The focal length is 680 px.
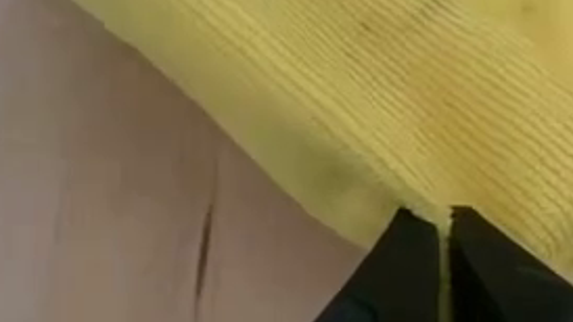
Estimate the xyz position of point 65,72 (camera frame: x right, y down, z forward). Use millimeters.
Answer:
(-68, -28, 223)

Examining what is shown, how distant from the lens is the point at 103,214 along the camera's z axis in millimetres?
205

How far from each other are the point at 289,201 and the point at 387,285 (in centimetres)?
12.2

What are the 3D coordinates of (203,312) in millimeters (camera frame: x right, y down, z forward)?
(-22, 41, 192)

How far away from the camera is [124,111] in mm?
215

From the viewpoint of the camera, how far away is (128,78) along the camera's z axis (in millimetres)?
219

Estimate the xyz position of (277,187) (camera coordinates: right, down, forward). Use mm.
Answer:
(-2, 7, 201)

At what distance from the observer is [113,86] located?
21.9 cm

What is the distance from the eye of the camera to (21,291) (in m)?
0.201

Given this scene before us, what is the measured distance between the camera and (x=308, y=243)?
194 mm

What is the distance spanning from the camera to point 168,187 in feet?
0.674

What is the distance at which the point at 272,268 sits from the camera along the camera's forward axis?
7.59 inches

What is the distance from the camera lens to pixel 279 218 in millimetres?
198

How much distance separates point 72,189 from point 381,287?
0.494 ft
